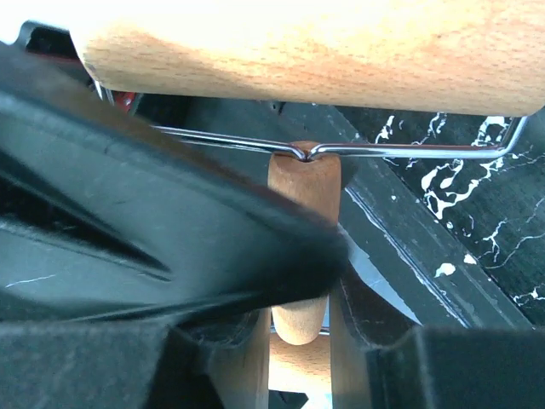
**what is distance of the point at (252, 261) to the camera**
2.5 inches

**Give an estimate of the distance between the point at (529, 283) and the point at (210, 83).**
12.7 inches

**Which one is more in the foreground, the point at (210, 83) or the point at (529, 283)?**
The point at (210, 83)

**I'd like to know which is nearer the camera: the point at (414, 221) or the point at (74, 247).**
The point at (74, 247)

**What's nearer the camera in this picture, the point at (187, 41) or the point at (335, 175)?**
The point at (187, 41)

